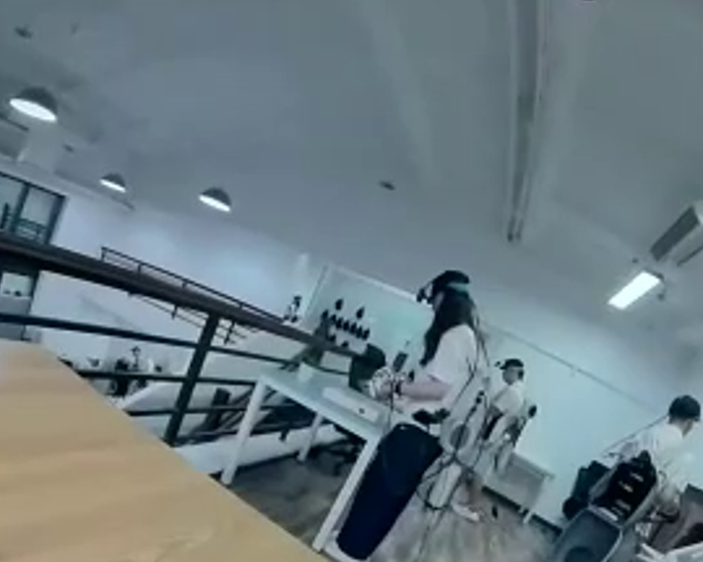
Q: quick check: the point at 493,232 or the point at 256,542 closer to cam?
a. the point at 493,232 b. the point at 256,542
A: b
Q: Estimate the distance between the camera and the point at 27,464.
a. 29.1 inches b. 8.3 inches c. 54.7 inches d. 15.5 inches
A: d
Q: Of the point at 225,506 and the point at 519,318, is the latter farther from the camera?
a. Yes b. No
A: a
Q: please estimate depth for the point at 454,157
a. 51.1 inches b. 96.8 inches c. 346.7 inches d. 183.2 inches
A: d
Q: Is the point at 22,451 in excess of 8 inches from the lens?
a. No b. Yes
A: b
Q: how far away is the point at 22,451 from the point at 454,157
a. 553.3 inches b. 324.1 inches c. 189.8 inches d. 111.2 inches
A: c
